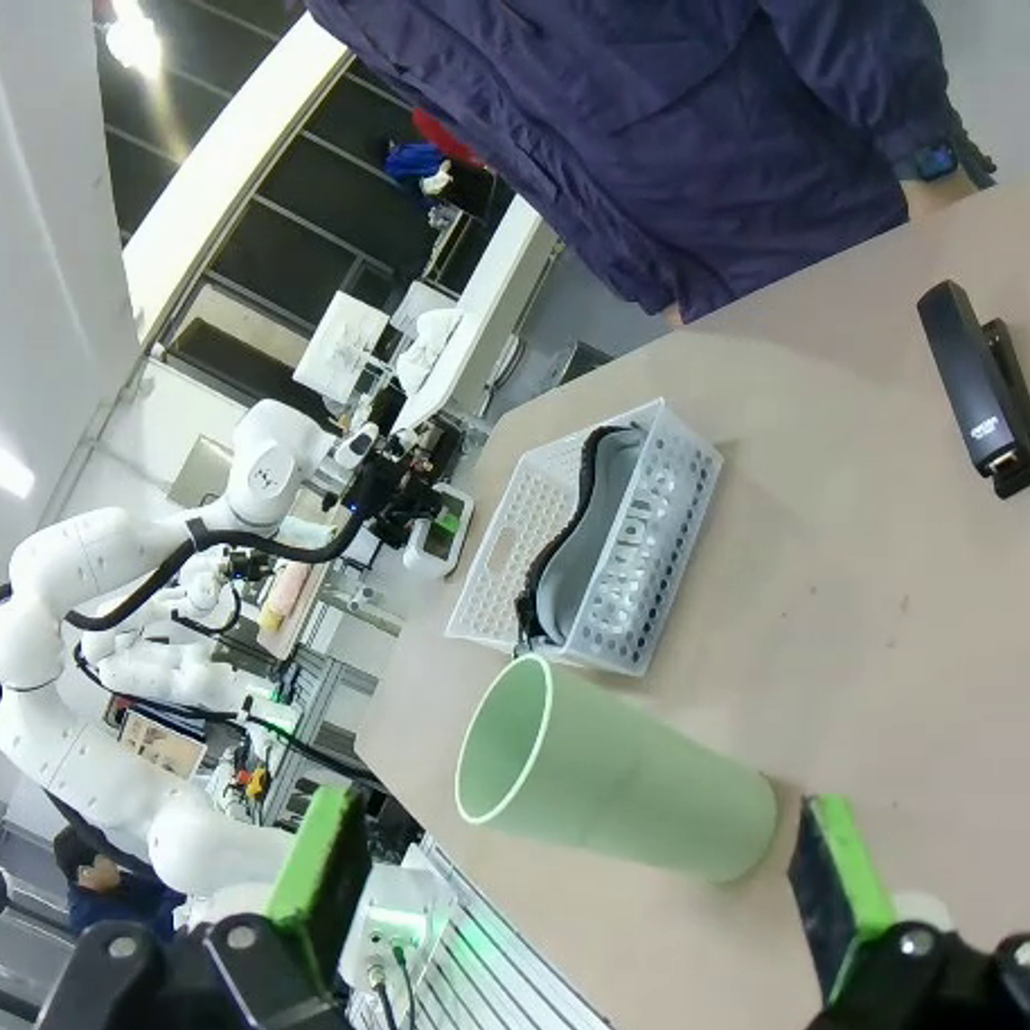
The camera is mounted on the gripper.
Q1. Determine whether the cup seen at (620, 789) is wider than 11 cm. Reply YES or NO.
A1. NO

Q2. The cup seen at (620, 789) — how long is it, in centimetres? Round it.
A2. 17 cm

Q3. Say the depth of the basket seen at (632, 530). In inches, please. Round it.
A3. 24 in

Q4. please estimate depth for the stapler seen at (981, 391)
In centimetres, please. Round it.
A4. 35 cm

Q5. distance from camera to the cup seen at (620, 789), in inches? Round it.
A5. 15 in

